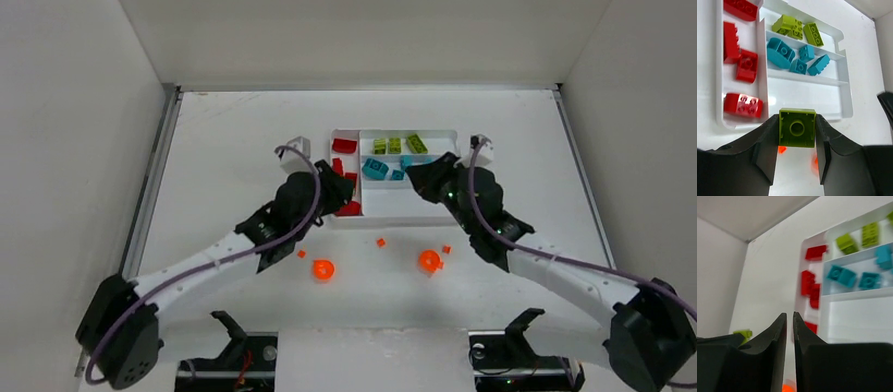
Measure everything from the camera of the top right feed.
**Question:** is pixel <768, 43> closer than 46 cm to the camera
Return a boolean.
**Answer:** True

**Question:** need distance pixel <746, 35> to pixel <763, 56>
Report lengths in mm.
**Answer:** Roughly 63 mm

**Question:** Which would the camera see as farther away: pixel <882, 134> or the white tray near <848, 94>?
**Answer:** Pixel <882, 134>

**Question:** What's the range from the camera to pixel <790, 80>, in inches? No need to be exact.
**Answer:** Roughly 15 in

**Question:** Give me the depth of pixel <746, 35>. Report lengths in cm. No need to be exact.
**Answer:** Roughly 33 cm

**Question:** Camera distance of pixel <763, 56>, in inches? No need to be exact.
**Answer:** Roughly 12 in

